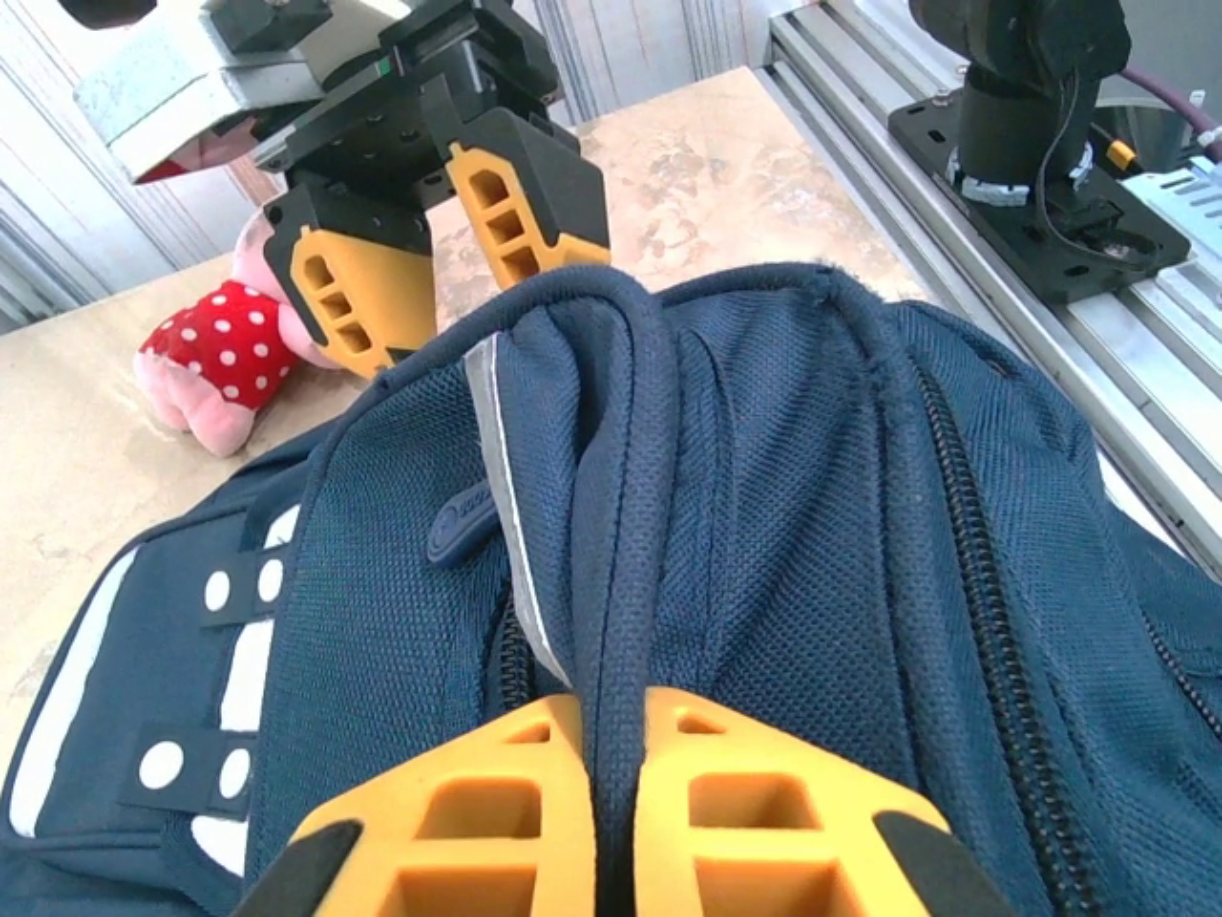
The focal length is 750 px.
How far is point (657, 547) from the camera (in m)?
0.083
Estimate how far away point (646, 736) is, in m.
0.075
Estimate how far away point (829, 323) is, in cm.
11.5
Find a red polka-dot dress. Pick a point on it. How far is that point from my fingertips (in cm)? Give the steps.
Where the fingertips would meet: at (609, 725), depth: about 9.4 cm
Red polka-dot dress: at (226, 339), depth: about 43.8 cm
Ahead = object depth - fingertip depth = 43.8 - 9.4 = 34.4 cm
Right of the fingertips: about -22.4 cm
Down from the fingertips: about -10.2 cm
Total distance = sqrt(ahead^2 + right^2 + down^2) = sqrt(34.4^2 + (-22.4)^2 + (-10.2)^2) = 42.3 cm
